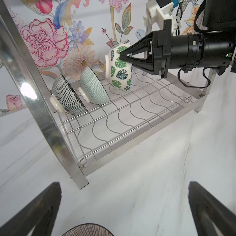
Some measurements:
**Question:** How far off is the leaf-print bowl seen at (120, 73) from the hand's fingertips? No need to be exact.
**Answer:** 25 centimetres

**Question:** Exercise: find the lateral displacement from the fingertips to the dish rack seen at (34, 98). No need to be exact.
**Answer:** left 11 centimetres

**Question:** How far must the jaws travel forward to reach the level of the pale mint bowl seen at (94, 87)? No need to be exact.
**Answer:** 28 centimetres

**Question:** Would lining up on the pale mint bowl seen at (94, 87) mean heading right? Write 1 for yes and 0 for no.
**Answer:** 0

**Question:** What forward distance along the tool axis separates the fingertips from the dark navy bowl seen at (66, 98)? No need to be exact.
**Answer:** 24 centimetres

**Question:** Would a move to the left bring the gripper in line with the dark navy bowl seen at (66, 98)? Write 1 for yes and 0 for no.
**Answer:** 1

